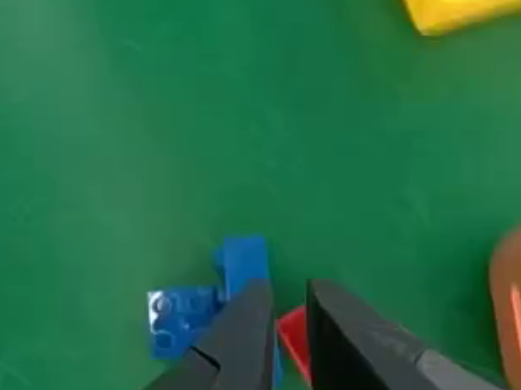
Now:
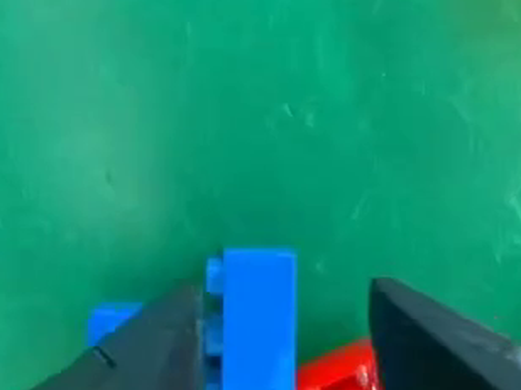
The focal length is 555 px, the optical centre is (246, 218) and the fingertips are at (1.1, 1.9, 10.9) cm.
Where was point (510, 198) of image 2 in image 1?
[405, 190]
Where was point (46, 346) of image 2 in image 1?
[120, 319]
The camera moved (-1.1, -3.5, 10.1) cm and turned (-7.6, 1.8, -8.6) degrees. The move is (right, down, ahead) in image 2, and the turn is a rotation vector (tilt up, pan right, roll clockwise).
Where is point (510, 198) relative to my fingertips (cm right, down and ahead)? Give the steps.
In image 1: (405, 190)
Lens distortion: small
With the camera's turn undone = (405, 190) rotated by (7.6, -1.8, 8.6) degrees = (396, 139)
Parallax in x = 396 - 510 = -114 px
Pixels from centre = 396 - 246 = 150 px
Depth = (focal length * move right - pixels from centre * move ahead) / parallax = (555 * (-1.1) - 150 * 10.1) / (-114) = (-610.5 - 1515) / (-114) = -2125.5 / (-114) = 18.6 cm
Right of the camera = (x - centre x) * depth / focal length = (510 - 246) * 18.6 / 555 = 8.8 cm
Down from the camera = (y - centre y) * depth / focal length = (198 - 218) * 18.6 / 555 = -0.7 cm
Offset = (right, down, depth) - fingertips = (8.8, -0.7, 18.6) - (1.1, 1.9, 10.9) = (7.7, -2.6, 7.7) cm
Between the fingers? no
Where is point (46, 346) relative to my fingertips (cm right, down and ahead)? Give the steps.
In image 1: (120, 319)
Lens distortion: small
With the camera's turn undone = (120, 319) rotated by (7.6, -1.8, 8.6) degrees = (95, 224)
Parallax in y = 224 - 346 = -122 px
Pixels from centre = 224 - 218 = 6 px
Depth = (focal length * move down - pixels from centre * move ahead) / parallax = (555 * (-3.5) - 6 * 10.1) / (-122) = (-1942.5 - 60.6) / (-122) = -2003.1 / (-122) = 16.4 cm
Right of the camera = (x - centre x) * depth / focal length = (46 - 246) * 16.4 / 555 = -5.9 cm
Down from the camera = (y - centre y) * depth / focal length = (346 - 218) * 16.4 / 555 = 3.8 cm
Offset = (right, down, depth) - fingertips = (-5.9, 3.8, 16.4) - (1.1, 1.9, 10.9) = (-7.0, 1.9, 5.5) cm
Between the fingers? no
